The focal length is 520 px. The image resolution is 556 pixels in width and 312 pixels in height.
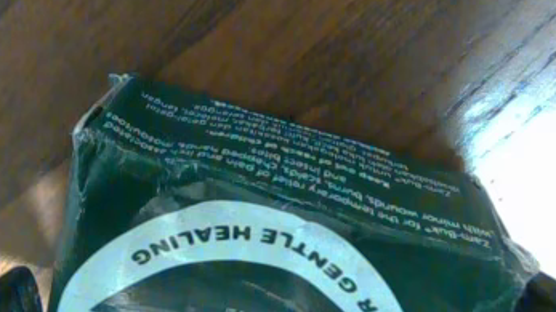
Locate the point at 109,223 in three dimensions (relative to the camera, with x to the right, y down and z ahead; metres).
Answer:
(-0.024, 0.009, 0.073)

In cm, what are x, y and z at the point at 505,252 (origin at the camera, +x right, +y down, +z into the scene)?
(3.2, 1.3, 7.7)

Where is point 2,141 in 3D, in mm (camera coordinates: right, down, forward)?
(-52, -3, 94)

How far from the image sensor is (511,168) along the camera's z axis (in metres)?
0.093

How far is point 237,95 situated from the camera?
0.089 metres

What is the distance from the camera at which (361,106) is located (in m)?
0.089

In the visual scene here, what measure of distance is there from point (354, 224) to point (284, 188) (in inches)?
0.42

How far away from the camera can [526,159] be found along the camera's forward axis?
3.64 inches

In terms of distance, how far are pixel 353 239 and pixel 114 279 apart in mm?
35

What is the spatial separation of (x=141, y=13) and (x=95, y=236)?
36mm

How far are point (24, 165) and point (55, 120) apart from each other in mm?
12

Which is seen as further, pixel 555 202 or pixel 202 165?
pixel 555 202

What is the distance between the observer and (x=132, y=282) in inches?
2.97

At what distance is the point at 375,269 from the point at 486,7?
0.044 metres

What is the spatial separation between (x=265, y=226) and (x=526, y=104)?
0.049m

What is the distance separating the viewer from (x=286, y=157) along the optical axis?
8.0cm

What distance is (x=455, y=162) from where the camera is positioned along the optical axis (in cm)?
9.3

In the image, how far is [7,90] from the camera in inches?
3.52

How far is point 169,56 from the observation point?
86mm

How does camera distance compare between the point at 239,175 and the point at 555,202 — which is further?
the point at 555,202
